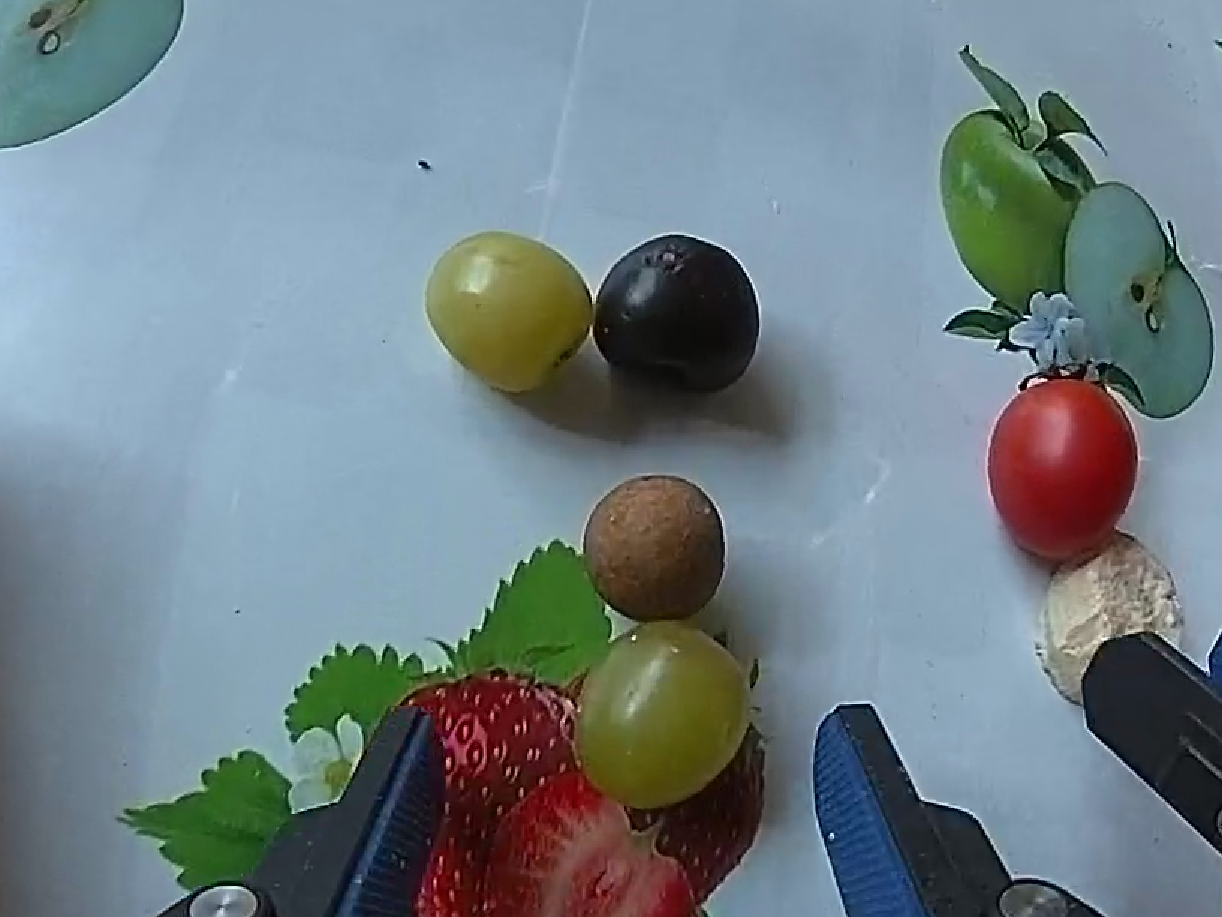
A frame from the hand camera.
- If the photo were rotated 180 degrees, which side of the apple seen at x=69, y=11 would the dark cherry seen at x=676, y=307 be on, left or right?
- Left.
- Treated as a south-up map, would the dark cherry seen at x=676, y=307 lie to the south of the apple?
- No.
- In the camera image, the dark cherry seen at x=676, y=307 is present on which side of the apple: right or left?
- Right.
